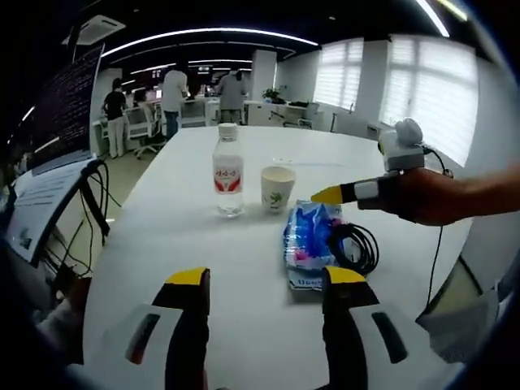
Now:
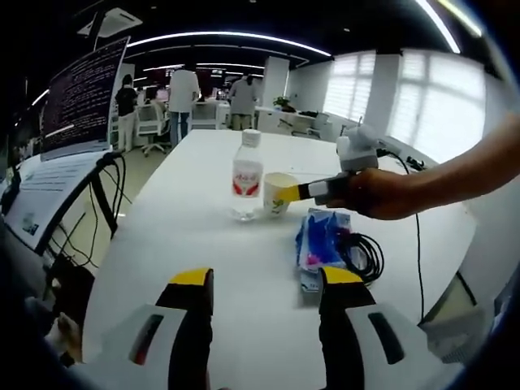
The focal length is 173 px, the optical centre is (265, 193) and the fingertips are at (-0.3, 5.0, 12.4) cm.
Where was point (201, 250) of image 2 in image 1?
[191, 250]
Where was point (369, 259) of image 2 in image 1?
[363, 250]
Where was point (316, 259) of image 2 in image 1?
[304, 254]
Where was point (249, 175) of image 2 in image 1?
[229, 171]
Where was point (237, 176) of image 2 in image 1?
[217, 172]
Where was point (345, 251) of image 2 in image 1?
[337, 243]
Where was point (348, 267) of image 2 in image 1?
[340, 261]
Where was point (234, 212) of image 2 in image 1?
[220, 209]
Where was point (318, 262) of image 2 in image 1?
[306, 257]
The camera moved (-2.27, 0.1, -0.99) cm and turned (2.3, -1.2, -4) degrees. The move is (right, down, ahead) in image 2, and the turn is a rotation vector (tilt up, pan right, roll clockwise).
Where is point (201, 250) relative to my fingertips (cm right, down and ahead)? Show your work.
Same point in image 1: (191, 250)
Lens distortion: too large to triangulate
Depth by eye ≈ 26.9 cm
Right of the camera ≈ -11.1 cm
Down from the camera ≈ 9.8 cm
From the fingertips = (right, down, depth) - fingertips = (-11.1, 9.8, 26.9) - (-0.3, 5.0, 12.4) = (-10.8, 4.8, 14.5) cm
Between the fingers? no
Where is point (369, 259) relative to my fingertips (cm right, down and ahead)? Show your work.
Same point in image 1: (363, 250)
Lens distortion: too large to triangulate
Depth by eye ≈ 27.7 cm
Right of the camera ≈ 20.4 cm
Down from the camera ≈ 13.0 cm
From the fingertips = (right, down, depth) - fingertips = (20.4, 13.0, 27.7) - (-0.3, 5.0, 12.4) = (20.7, 8.0, 15.3) cm
Between the fingers? no
